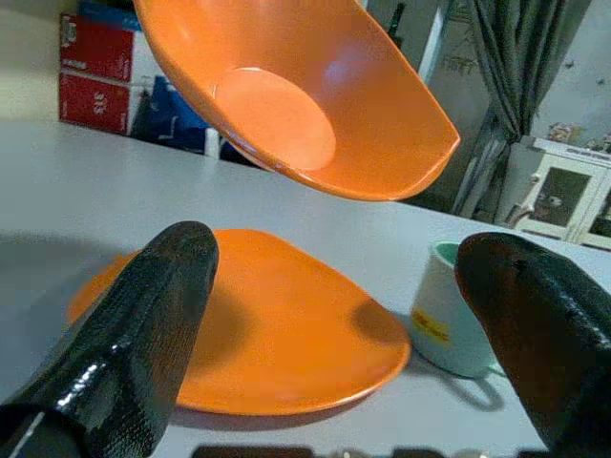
From the viewpoint of this shot, is the plate at (258, 314) under 20 in away?
Yes.
What is the Euclidean distance between pixel (560, 258) and pixel (311, 49)? [inches] Digits only.
9.3
